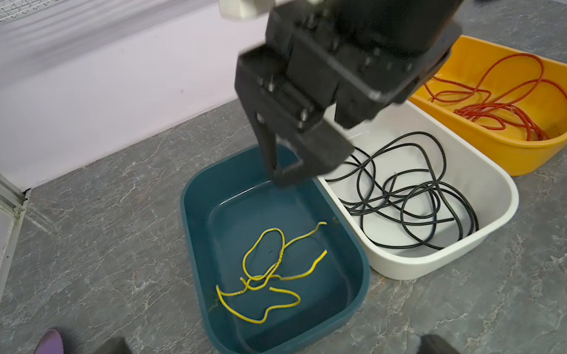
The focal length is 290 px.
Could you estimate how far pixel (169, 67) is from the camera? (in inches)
It's roughly 22.4 inches from the lens.

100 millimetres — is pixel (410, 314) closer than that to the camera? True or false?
false

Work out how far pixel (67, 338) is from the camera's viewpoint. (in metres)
It's about 0.342 metres away.

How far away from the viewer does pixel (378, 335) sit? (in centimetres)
Roughly 28.9 centimetres from the viewpoint.

